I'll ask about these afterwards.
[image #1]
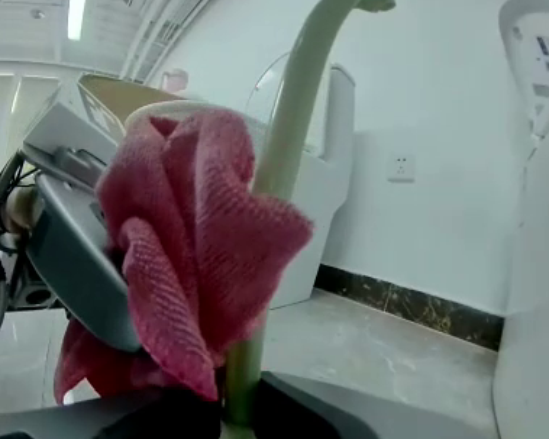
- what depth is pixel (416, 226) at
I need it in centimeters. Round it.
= 63
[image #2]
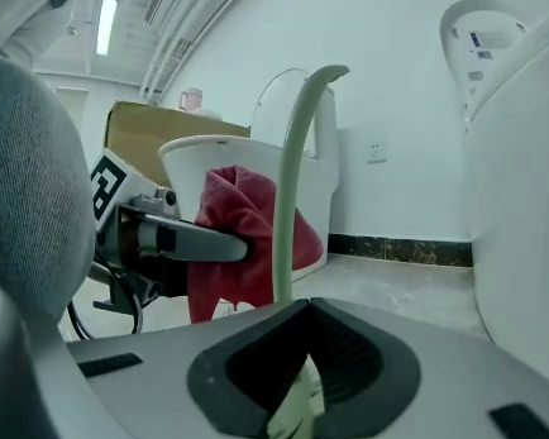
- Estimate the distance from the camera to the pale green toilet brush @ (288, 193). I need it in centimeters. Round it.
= 12
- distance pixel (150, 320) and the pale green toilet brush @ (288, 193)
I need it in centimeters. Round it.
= 50
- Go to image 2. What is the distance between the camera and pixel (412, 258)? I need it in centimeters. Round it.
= 62
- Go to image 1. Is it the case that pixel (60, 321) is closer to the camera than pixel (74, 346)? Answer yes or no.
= No.
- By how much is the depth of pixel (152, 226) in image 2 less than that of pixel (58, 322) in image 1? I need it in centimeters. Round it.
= 9
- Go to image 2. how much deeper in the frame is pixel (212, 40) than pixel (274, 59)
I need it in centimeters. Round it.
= 72
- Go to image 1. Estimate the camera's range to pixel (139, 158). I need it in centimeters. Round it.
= 7
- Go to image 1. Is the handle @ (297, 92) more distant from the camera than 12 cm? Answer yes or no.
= No.
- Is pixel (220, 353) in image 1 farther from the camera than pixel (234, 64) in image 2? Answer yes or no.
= No.
